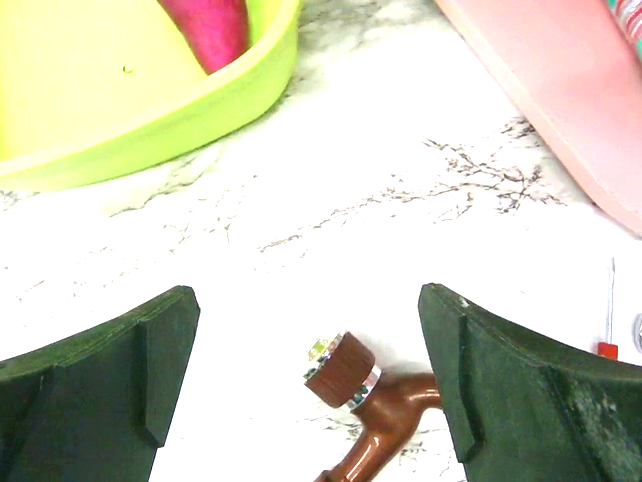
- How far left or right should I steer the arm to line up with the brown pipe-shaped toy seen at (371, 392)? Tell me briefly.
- Roughly 31 millimetres to the right.
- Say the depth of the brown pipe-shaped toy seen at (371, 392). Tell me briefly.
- 206 millimetres or so.
